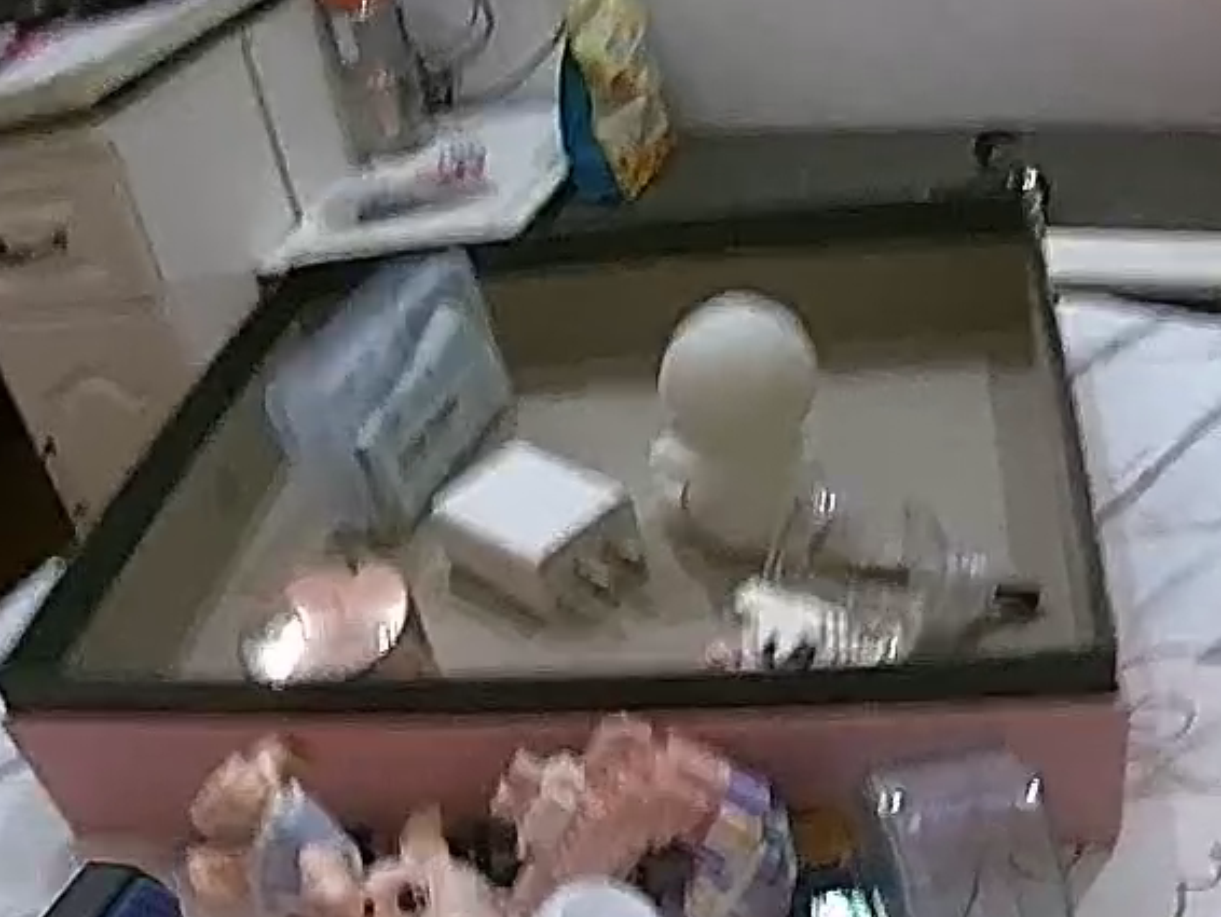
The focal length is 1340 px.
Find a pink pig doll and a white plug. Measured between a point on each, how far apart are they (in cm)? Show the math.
Pink pig doll: at (352, 894), depth ≈ 25.6 cm
White plug: at (536, 527), depth ≈ 37.4 cm
Difference in the image plane ≈ 7.6 cm
Depth difference = 37.4 - 25.6 = 11.8 cm
Straight-line distance = sqrt(difference in the image plane^2 + depth difference^2) = sqrt(7.6^2 + 11.8^2) = 14.0 cm
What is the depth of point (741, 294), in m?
0.471
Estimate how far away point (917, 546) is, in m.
0.370
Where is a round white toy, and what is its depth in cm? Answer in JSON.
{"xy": [730, 408], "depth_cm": 35.9}
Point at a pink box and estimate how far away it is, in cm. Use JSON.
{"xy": [115, 764], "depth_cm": 31.2}
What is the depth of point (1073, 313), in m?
0.481
